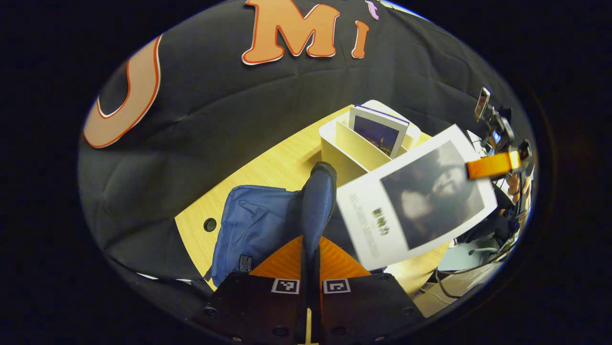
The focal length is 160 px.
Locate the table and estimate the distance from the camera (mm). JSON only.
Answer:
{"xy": [267, 167], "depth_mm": 595}

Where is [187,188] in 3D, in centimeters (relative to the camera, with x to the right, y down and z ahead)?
(-42.4, 5.8, 43.0)

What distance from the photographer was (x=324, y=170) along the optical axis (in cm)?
16.3

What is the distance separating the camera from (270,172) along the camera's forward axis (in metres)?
0.58

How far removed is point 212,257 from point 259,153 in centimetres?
49.9

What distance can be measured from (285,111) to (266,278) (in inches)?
22.79

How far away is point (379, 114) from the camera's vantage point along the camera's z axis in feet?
1.15

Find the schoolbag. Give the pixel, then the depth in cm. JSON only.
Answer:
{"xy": [257, 225], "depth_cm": 33.4}

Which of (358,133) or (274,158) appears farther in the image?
(274,158)

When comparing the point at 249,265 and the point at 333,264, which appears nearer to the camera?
the point at 333,264

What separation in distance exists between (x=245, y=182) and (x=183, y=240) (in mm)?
389

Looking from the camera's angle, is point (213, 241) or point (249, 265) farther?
point (213, 241)

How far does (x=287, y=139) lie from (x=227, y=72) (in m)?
0.46

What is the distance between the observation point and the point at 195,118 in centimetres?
29.5

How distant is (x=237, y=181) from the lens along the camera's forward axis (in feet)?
1.84

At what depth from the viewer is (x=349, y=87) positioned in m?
0.70

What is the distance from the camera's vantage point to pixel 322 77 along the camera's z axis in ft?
1.65

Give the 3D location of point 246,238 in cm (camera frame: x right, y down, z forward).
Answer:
(-13.5, 16.9, 30.7)

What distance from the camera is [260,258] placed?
27.8cm
